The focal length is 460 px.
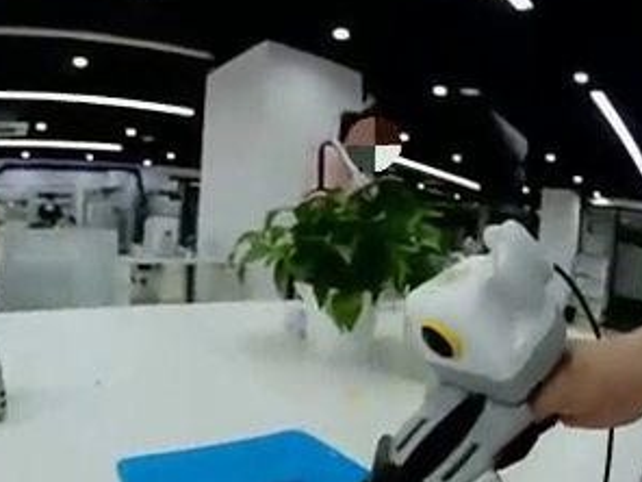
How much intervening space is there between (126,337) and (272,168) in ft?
8.715

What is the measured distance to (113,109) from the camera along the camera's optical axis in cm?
468.1

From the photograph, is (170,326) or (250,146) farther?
(250,146)

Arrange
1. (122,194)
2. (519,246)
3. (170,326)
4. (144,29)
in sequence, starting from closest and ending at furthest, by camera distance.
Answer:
(519,246)
(170,326)
(144,29)
(122,194)

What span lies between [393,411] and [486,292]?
423 mm

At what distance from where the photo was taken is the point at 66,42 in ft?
10.934

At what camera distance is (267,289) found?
9.982 feet

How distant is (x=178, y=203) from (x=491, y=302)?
5.238 meters

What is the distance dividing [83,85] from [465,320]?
199.88 inches

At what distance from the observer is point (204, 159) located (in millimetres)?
3966

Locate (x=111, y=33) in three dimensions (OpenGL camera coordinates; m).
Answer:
(-1.576, 1.791, -3.227)

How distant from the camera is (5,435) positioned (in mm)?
356

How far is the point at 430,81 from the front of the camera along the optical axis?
411.5 centimetres

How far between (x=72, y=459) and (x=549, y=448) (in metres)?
0.559

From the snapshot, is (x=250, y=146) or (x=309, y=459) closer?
(x=309, y=459)

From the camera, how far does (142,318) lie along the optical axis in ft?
3.284

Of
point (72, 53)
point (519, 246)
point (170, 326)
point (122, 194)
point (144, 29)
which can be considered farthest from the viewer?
point (122, 194)

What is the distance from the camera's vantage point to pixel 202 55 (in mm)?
3766

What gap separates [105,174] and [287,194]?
2586mm

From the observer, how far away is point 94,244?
1638 mm

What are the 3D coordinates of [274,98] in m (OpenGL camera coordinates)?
(-0.310, 1.092, -3.391)

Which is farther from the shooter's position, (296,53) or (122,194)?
(122,194)

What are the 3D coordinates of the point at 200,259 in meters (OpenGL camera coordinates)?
(-0.874, -0.130, -3.261)
